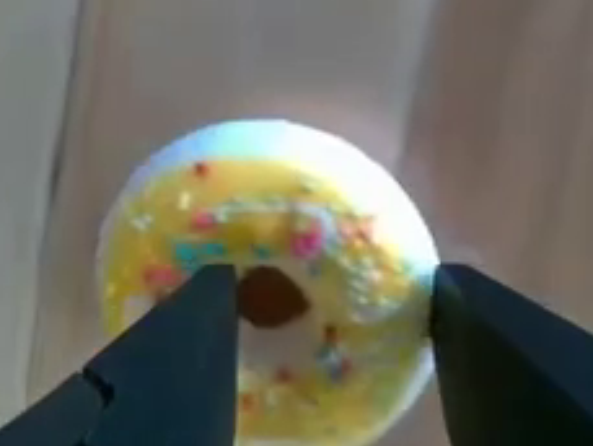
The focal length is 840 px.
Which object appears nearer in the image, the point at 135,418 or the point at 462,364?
the point at 135,418

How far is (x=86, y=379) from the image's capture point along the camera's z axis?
0.07m

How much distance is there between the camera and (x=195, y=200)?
0.344 feet

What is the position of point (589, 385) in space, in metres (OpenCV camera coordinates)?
(0.025, 0.014, 0.073)

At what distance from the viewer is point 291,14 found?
0.12m

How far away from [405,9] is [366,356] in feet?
0.15

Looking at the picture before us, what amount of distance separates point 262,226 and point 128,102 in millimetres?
35

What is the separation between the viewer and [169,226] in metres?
0.11

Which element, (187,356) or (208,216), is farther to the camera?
(208,216)

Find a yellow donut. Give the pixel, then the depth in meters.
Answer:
(280,245), 0.104 meters

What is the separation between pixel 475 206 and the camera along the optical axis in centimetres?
11.8

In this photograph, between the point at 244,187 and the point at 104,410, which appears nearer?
the point at 104,410

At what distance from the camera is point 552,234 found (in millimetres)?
117

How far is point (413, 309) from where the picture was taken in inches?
4.17

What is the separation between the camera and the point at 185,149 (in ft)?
0.35

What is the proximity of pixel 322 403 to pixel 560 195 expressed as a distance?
1.67 inches

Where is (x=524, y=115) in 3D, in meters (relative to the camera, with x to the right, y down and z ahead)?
(0.030, -0.015, 0.113)

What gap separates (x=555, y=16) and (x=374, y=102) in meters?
0.03
